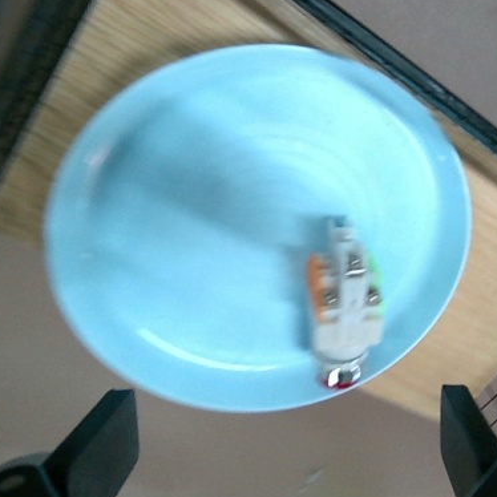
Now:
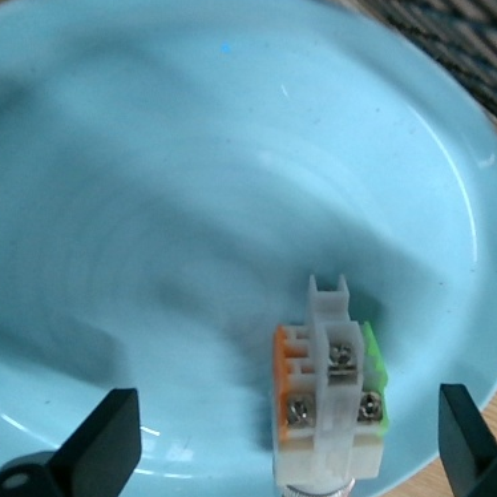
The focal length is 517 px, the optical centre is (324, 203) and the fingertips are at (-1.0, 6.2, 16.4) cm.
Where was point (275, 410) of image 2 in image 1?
[311, 307]
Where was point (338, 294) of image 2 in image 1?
[348, 229]
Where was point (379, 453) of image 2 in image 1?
[379, 327]
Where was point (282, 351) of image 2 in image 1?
[315, 267]
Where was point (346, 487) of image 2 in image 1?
[360, 356]
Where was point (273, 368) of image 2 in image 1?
[308, 281]
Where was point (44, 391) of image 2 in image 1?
[161, 308]
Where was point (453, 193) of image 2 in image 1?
[418, 161]
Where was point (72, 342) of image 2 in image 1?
[179, 270]
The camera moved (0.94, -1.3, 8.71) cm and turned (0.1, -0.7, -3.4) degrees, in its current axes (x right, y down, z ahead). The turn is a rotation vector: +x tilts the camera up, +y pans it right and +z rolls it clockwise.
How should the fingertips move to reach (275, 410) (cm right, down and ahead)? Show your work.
Match in image 1: (311, 307)
Lens distortion: small
Corrected for the turn = (311, 307) rotated by (-0.1, 0.7, 3.4) degrees = (311, 307)
Parallax in y = 307 − 410 = -103 px
Pixels from centre = 307 − 203 = 104 px
Depth = (focal length × move down − pixels from centre × move ahead) / parallax = (517 × (-1.3) − 104 × 8.71) / (-103) = (-672.1 − 905.84) / (-103) = -1577.94 / (-103) = 15.3 cm
Right of the camera = (x − centre x) × depth / focal length = (275 − 324) × 15.3 / 517 = -1.5 cm
Down from the camera = (y − centre y) × depth / focal length = (410 − 203) × 15.3 / 517 = 6.1 cm
Offset = (right, down, depth) − fingertips = (-1.5, 6.1, 15.3) − (-1.0, 6.2, 16.4) = (-0.5, -0.1, -1.1) cm
Would closing now pinch that exact spot? yes
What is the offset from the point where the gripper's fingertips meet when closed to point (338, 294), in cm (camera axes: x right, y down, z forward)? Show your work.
Match in image 1: (348, 229)
Lens distortion: small
Corrected for the turn = (348, 229) rotated by (-0.1, 0.7, 3.4) degrees = (353, 231)
Parallax in y = 231 − 294 = -63 px
Pixels from centre = 231 − 203 = 28 px
Depth = (focal length × move down − pixels from centre × move ahead) / parallax = (517 × (-1.3) − 28 × 8.71) / (-63) = (-672.1 − 243.88) / (-63) = -915.98 / (-63) = 14.5 cm
Right of the camera = (x − centre x) × depth / focal length = (338 − 324) × 14.5 / 517 = 0.4 cm
Down from the camera = (y − centre y) × depth / focal length = (294 − 203) × 14.5 / 517 = 2.6 cm
Offset = (right, down, depth) − fingertips = (0.4, 2.6, 14.5) − (-1.0, 6.2, 16.4) = (1.4, -3.6, -1.9) cm
Would closing now pinch that exact spot? no
